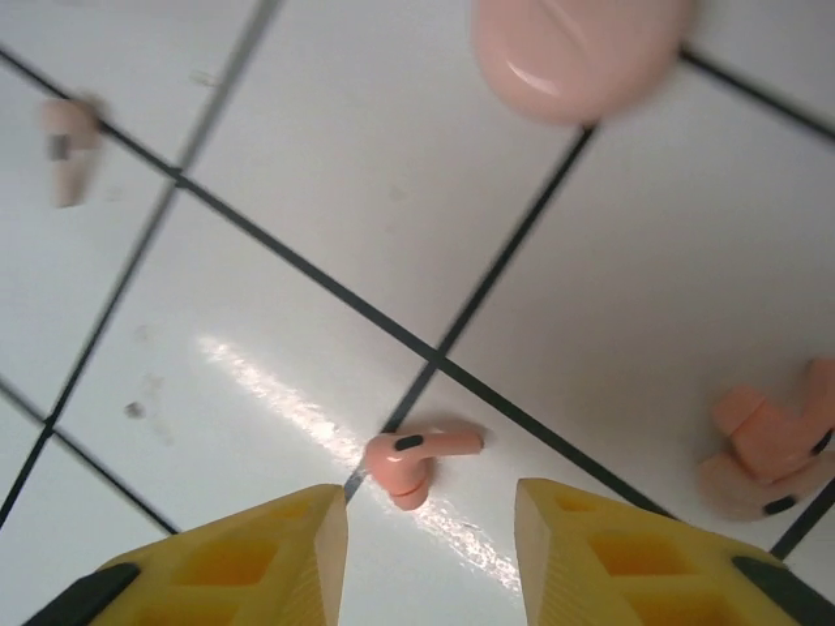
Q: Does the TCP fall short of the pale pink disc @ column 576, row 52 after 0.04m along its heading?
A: Yes.
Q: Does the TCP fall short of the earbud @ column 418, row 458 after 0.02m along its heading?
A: Yes.
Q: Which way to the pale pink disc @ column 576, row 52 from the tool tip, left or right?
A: For the pale pink disc @ column 576, row 52, it's right.
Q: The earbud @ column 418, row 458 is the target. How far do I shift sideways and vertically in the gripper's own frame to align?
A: The alignment correction needed for the earbud @ column 418, row 458 in the tool frame is 0.002m to the left and 0.023m down.
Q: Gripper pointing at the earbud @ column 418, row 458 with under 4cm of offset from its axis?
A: Yes.
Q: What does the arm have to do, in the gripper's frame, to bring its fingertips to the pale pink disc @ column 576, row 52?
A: Shift 0.033m to the right, 0.074m up and 0.061m forward.
